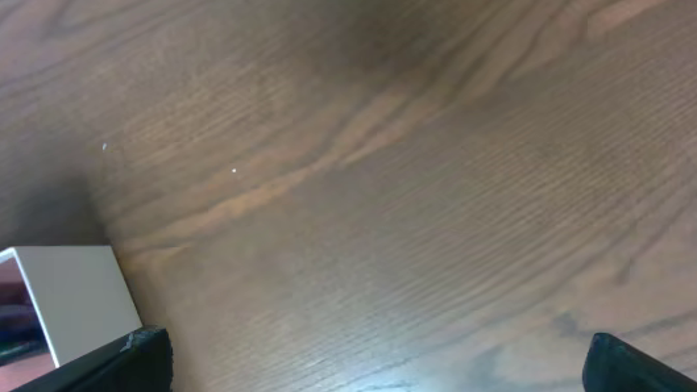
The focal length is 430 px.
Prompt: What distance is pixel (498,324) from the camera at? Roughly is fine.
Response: Roughly 320 millimeters

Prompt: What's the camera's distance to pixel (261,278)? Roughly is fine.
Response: Roughly 356 millimeters

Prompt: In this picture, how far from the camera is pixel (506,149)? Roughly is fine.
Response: Roughly 334 millimeters

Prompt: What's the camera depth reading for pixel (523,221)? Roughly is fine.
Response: Roughly 326 millimeters

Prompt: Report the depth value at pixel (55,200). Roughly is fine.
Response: Roughly 396 millimeters

